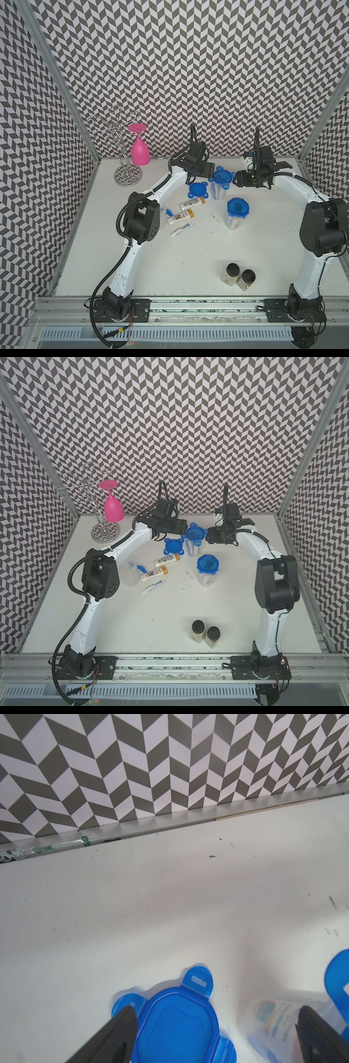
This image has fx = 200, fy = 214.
Taking depth into account, point [138, 791] and point [204, 900] are 0.15 meters apart.
The picture puts point [204, 900] at a depth of 0.25 meters.
Point [110, 832] is at a depth of 0.29 meters.
The depth of point [254, 831] is 0.29 meters.
